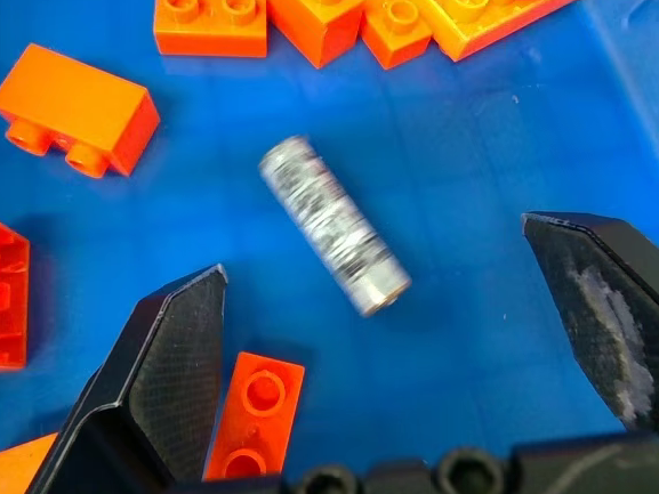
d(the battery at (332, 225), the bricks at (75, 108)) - 7 cm
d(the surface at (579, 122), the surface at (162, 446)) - 15 cm
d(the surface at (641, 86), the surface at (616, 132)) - 2 cm
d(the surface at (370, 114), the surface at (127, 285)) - 9 cm
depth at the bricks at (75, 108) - 11 cm
